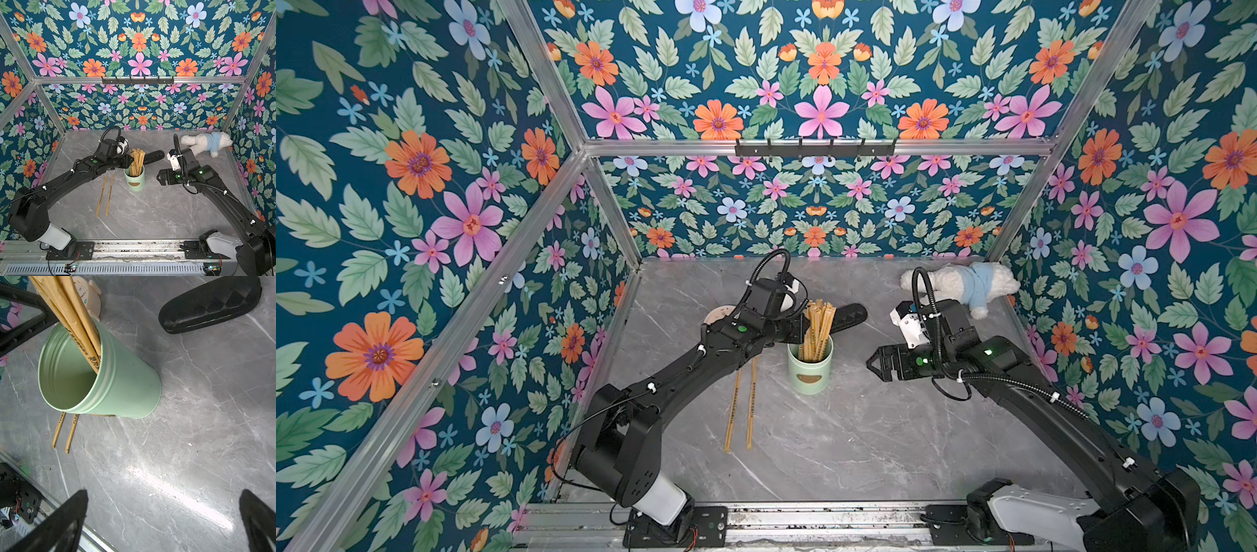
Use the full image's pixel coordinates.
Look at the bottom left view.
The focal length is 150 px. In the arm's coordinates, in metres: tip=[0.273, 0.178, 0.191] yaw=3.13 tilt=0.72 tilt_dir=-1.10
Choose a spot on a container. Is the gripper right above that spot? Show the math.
Container: at (122, 383)
Spot straight below the gripper: (199, 460)
Gap right in the image ≈ -0.072 m
Gap up in the image ≈ 0.095 m
Image right, in the arm's axes = (cos(yaw), sin(yaw)) = (cos(3.13), sin(3.13)) = (-1.000, 0.012)
Image up, in the arm's axes = (-sin(yaw), cos(yaw)) = (-0.012, -1.000)
Move = gap right × image right + gap up × image up = -0.072 × (-1.000, 0.012) + 0.095 × (-0.012, -1.000) = (0.071, -0.096) m
Goal = tip + move = (0.273, 0.178) + (0.071, -0.096) = (0.344, 0.082) m
Length of the move = √(0.071² + (-0.096)²) = 0.119 m
Lined up (within 0.02 m)? 0.119 ≥ 0.02, so no
